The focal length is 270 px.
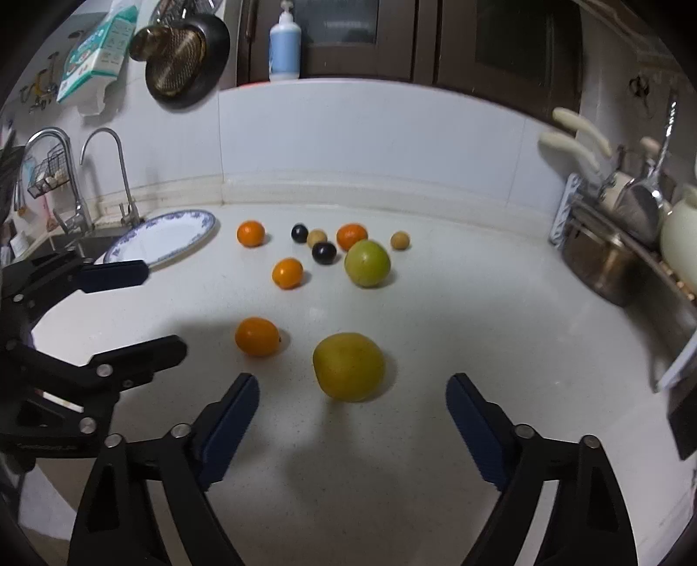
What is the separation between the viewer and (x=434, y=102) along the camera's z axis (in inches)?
14.16

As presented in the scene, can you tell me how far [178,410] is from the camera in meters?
0.165

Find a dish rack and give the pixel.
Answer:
[619,261]

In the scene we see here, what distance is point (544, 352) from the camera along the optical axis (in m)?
0.231

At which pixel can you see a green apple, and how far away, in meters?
[367, 264], 0.273 meters

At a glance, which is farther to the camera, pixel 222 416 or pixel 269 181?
pixel 269 181

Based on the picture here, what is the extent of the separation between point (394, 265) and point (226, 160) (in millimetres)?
417

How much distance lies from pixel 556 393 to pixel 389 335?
0.180m

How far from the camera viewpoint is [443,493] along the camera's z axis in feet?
0.439

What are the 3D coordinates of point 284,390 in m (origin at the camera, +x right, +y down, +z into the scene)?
(-0.052, 0.070, 0.193)

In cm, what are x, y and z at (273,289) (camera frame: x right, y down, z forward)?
(-8.7, -1.1, 28.8)

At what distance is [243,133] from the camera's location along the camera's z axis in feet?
1.388

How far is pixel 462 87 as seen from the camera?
374mm

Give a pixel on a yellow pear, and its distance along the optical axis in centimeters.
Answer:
[349,367], 16.5 centimeters

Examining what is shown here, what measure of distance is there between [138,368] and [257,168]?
489 millimetres

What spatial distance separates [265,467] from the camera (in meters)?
0.144

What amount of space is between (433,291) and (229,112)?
0.498m

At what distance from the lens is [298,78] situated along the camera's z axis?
0.381 m

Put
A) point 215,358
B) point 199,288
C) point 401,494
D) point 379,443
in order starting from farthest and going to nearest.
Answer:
1. point 199,288
2. point 215,358
3. point 379,443
4. point 401,494
